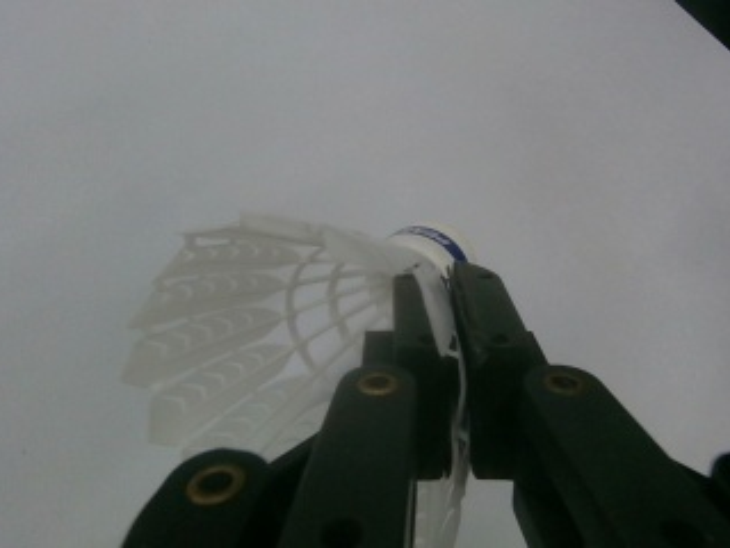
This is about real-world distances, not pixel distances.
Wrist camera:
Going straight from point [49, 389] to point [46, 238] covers 2.0 inches.
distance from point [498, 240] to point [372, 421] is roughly 6.8 inches
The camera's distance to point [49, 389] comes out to 6.0 inches.
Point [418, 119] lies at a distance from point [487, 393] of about 7.5 inches.
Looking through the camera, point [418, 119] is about 9.5 inches away.
